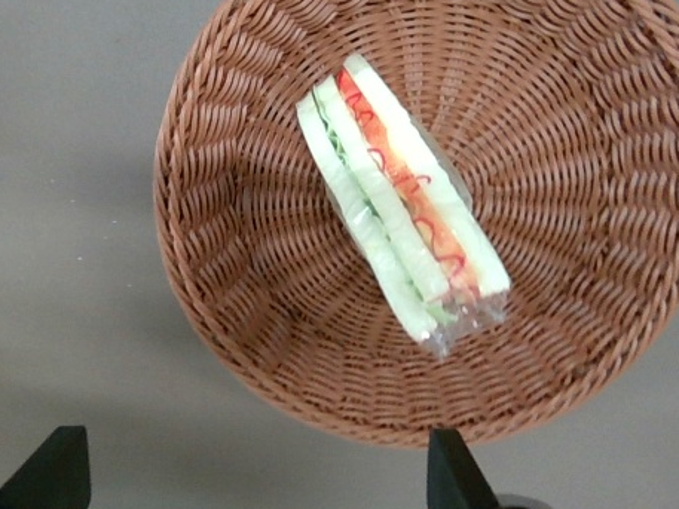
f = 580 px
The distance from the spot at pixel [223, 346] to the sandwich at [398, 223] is 135 millimeters.
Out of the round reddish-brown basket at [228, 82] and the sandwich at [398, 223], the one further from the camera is the round reddish-brown basket.
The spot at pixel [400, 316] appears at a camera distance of 248 millimeters.
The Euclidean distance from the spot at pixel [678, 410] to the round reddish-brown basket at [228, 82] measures 366 millimeters.
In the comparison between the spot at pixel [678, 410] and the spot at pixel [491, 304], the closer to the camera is the spot at pixel [491, 304].
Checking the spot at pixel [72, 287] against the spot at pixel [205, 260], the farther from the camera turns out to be the spot at pixel [72, 287].
